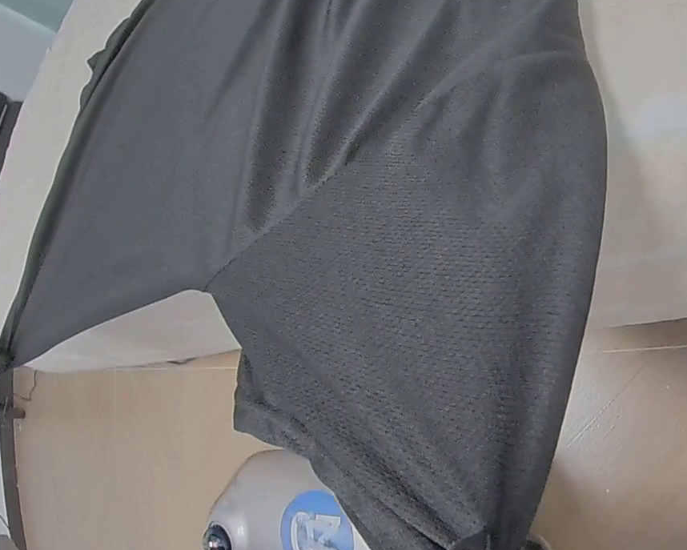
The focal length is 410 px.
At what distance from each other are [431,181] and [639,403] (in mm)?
473

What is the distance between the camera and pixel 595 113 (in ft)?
0.376

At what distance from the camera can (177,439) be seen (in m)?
1.022

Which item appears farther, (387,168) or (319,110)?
(319,110)

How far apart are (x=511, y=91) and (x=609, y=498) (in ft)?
1.727

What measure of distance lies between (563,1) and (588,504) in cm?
55.4

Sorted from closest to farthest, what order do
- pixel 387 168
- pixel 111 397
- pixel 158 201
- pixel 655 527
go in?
pixel 387 168 < pixel 158 201 < pixel 655 527 < pixel 111 397

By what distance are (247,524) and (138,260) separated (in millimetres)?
314

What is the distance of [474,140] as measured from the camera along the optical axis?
0.452 ft

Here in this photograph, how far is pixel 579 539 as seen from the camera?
0.419 metres

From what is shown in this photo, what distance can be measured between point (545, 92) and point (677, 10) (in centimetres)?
8.0

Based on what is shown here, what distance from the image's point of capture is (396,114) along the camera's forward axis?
16.7cm

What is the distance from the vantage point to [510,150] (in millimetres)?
128

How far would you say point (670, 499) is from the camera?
0.356 meters

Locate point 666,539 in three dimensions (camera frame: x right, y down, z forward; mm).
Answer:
(382, 336, 345)

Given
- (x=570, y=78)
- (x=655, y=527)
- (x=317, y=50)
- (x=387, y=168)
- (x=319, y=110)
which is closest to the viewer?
(x=570, y=78)

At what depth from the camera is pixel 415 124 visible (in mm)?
157

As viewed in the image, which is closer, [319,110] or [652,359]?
[319,110]

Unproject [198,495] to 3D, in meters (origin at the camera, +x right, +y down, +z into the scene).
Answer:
(-0.375, 0.503, 0.937)

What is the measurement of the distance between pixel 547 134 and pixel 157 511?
4.253 feet

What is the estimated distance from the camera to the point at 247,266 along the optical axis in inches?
8.42

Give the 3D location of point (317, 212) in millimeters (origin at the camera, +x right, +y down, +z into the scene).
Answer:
(-11, -26, 182)

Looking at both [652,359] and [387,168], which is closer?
[387,168]
